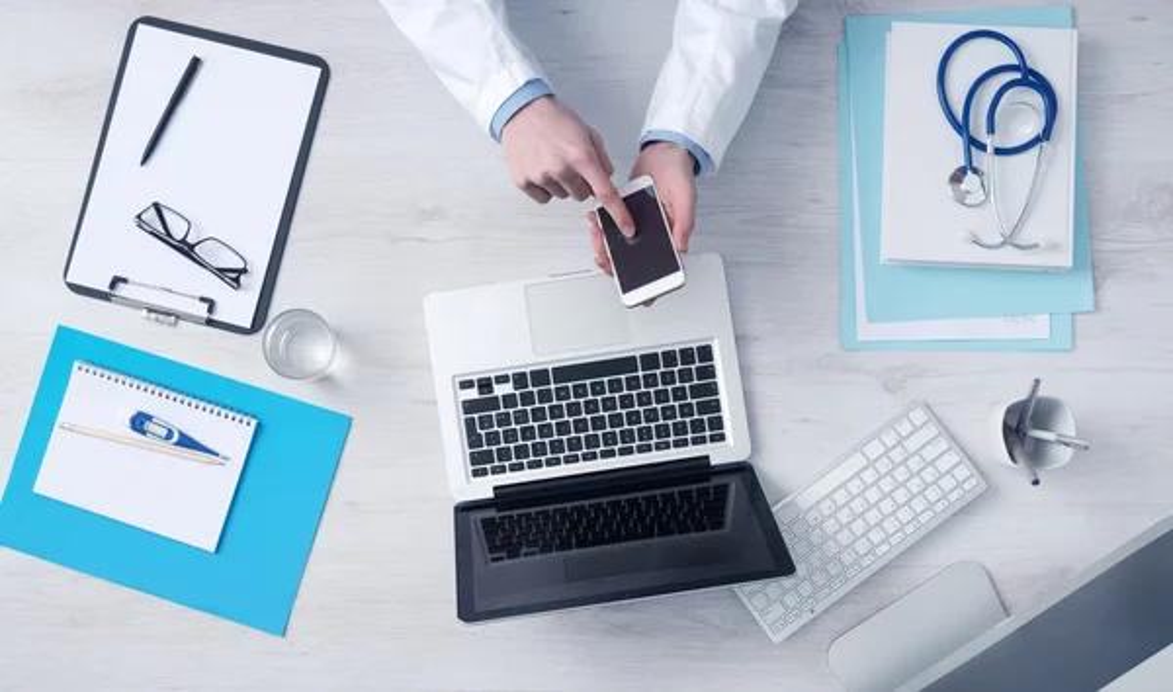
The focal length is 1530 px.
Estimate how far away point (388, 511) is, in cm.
166.2
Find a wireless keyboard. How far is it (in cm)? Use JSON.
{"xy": [863, 517], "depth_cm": 163.3}
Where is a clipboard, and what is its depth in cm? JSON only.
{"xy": [196, 171], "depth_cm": 166.5}
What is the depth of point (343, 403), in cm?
166.6
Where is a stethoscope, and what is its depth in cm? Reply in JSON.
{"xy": [974, 176], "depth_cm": 162.1}
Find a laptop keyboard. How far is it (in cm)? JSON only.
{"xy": [591, 411], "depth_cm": 161.3}
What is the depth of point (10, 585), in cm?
167.4
